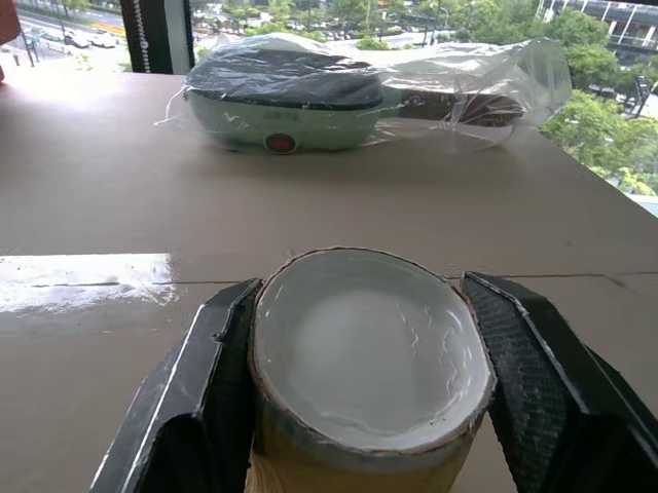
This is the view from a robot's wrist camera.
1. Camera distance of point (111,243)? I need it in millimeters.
About 235 millimeters
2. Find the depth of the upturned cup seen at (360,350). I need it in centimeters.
About 8.2 centimeters
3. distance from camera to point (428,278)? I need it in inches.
About 3.8 inches
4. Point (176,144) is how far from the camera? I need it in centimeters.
About 35.9 centimeters
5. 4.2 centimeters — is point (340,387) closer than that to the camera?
No
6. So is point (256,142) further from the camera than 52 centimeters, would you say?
No
